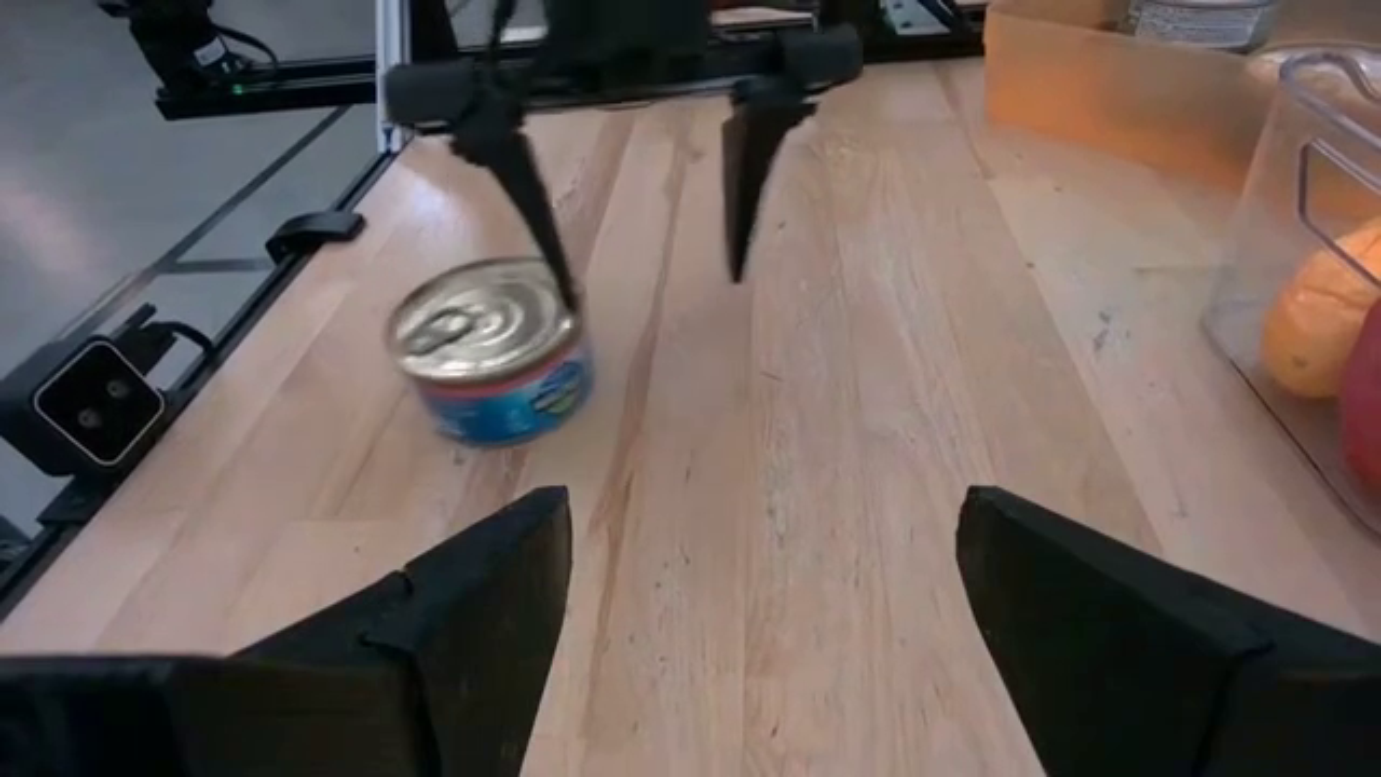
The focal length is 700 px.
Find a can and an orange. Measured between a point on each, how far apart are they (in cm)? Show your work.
Can: pixel (486, 335), depth ≈ 28.8 cm
Orange: pixel (1325, 301), depth ≈ 24.7 cm
Gap in the image plane ≈ 31.2 cm
Depth gap = 28.8 - 24.7 = 4.1 cm
Distance = sqrt(gap in the image plane^2 + depth gap^2) = sqrt(31.2^2 + 4.1^2) = 31.5 cm
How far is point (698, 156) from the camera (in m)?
0.484
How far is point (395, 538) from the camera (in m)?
0.266
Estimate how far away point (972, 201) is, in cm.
40.5
